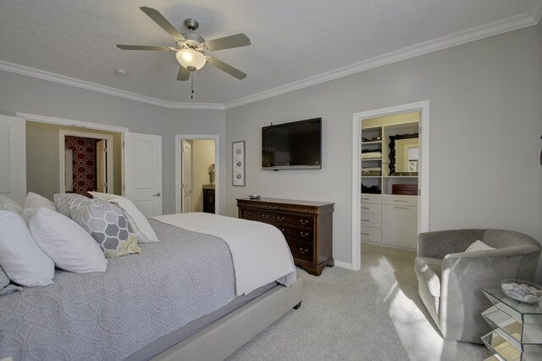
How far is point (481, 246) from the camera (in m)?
2.033
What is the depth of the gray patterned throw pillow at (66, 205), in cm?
168.5
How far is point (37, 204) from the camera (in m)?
1.696
